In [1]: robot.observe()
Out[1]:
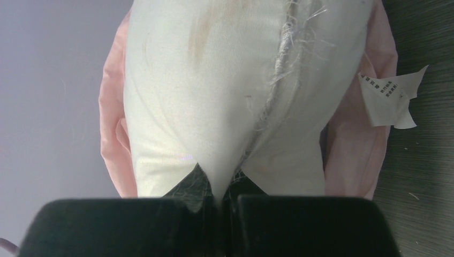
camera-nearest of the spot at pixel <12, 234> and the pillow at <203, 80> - The pillow at <203, 80>.
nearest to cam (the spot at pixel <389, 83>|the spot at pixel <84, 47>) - The spot at pixel <389, 83>.
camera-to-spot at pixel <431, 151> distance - 22.4 cm.
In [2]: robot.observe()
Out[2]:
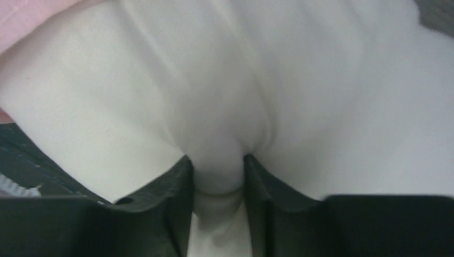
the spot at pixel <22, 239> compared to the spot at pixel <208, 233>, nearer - The spot at pixel <22, 239>.
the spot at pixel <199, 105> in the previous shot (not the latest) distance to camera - 12.3 cm.
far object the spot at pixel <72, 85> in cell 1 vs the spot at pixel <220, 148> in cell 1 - The spot at pixel <72, 85> in cell 1.
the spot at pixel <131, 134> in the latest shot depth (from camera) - 14.7 cm.
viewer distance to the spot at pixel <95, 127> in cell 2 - 14.8 cm.
